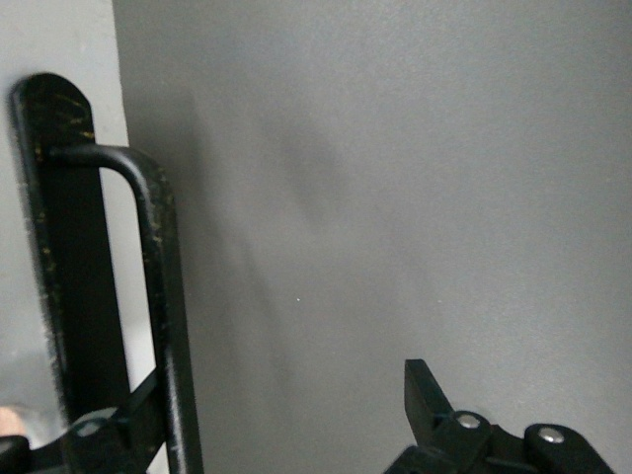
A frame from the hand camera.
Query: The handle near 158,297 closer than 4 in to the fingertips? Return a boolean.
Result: True
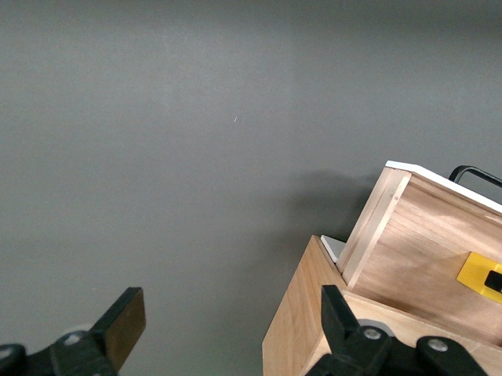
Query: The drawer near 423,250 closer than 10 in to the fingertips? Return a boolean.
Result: False
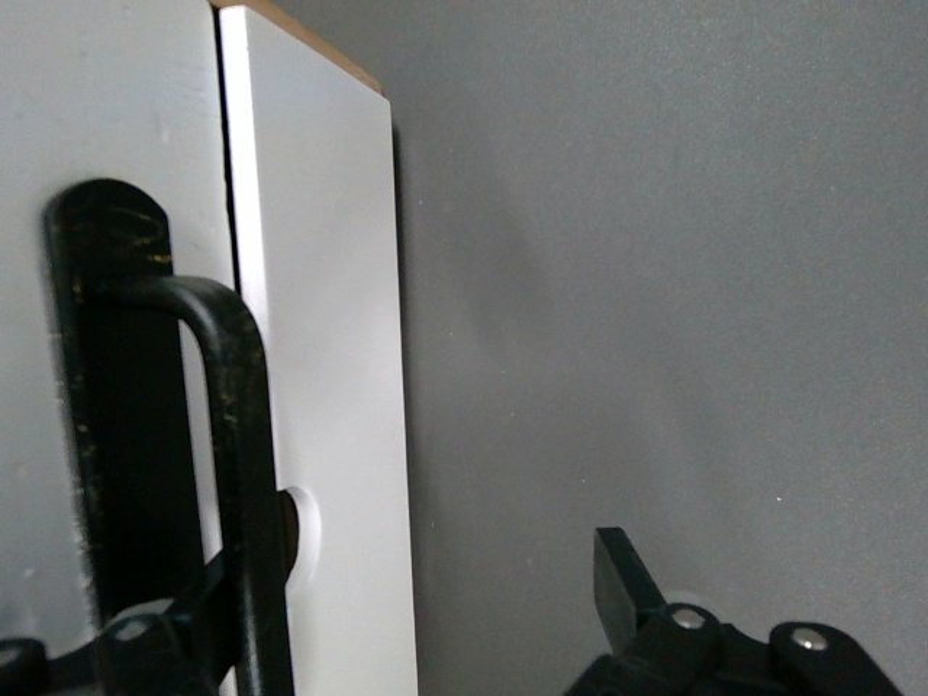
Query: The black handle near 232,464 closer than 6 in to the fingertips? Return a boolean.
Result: True
